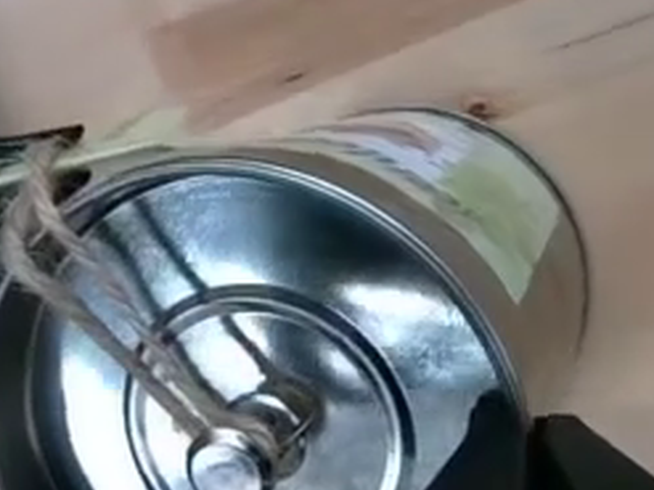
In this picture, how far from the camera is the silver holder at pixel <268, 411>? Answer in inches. 4.8 inches
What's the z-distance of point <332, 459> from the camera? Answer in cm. 12.3 centimeters
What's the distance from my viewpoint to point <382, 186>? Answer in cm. 12.0 centimeters
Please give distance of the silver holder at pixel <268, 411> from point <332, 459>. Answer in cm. 1.2 centimeters
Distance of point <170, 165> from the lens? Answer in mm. 121 millimeters
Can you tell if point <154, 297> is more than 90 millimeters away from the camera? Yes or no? yes
